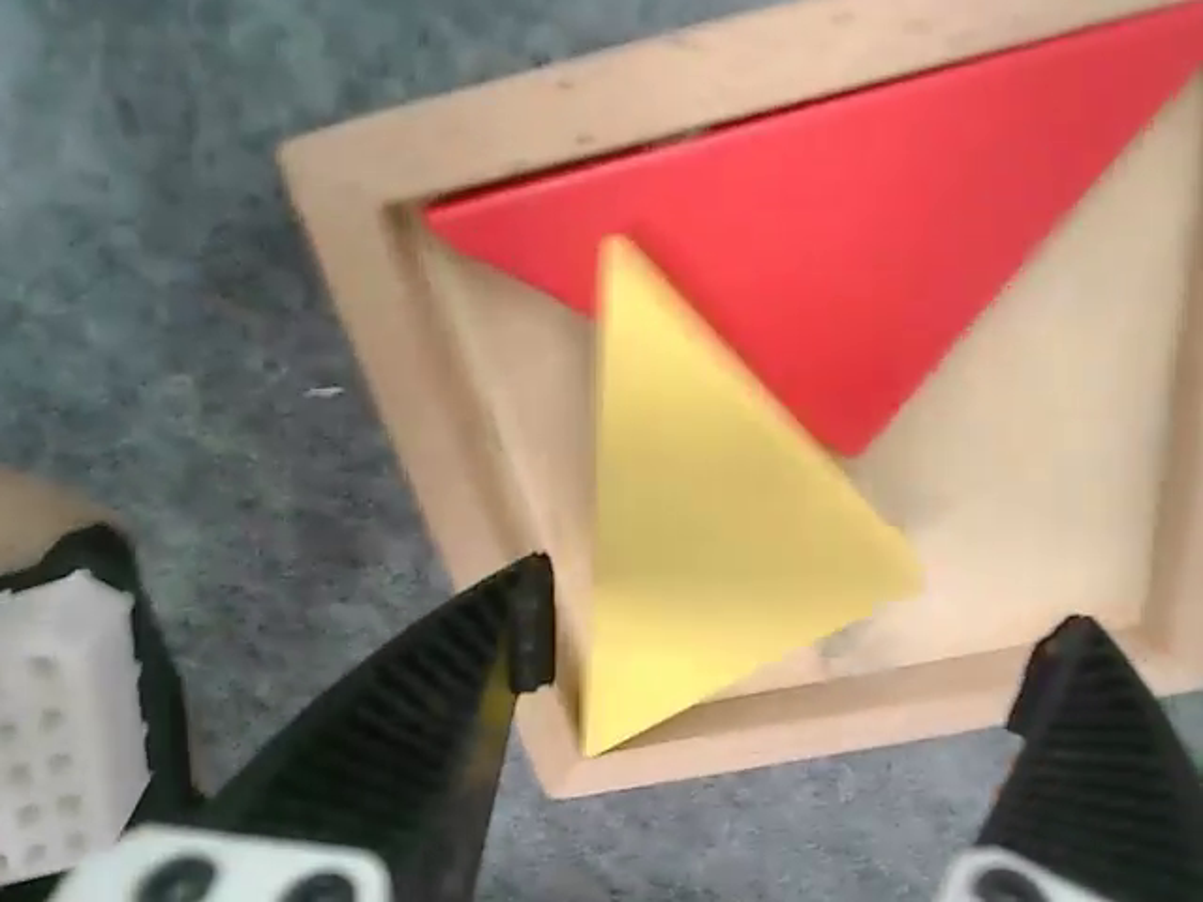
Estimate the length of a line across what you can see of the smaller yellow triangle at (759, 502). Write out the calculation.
Physical size ≈ 4.4 cm
Opposite edges: (596, 495), (871, 507)
Size in pixels = √((871 − 596)² + (507 − 495)²) = 275 px
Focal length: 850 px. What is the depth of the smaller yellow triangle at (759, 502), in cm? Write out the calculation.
Distance = focal length × physical size / size in pixels = 850 × 4.4 / 275 = 13.6 cm
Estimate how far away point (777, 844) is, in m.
0.192
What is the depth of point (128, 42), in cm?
10.9
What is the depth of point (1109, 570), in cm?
15.0
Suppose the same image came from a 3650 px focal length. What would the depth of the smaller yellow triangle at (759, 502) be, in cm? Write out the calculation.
Distance = focal length × physical size / size in pixels = 3650 × 4.4 / 275 = 58.4 cm
